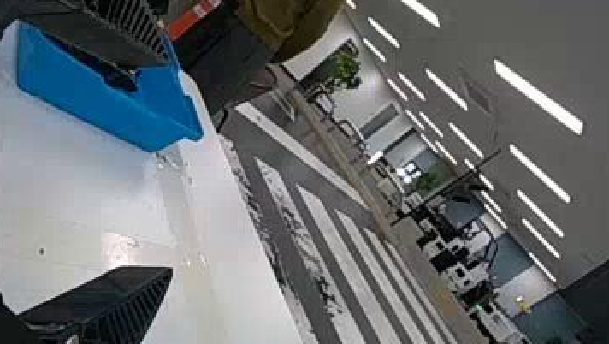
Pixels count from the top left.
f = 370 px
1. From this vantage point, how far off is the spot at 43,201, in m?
The camera is 0.340 m from the spot at 43,201.
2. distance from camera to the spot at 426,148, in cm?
Looks like 697.5 cm.
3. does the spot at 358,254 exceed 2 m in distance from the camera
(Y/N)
Y
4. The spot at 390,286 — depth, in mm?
It's about 4580 mm away.
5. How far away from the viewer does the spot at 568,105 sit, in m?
I'd say 3.744 m.
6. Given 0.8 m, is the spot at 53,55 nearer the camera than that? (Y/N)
Y
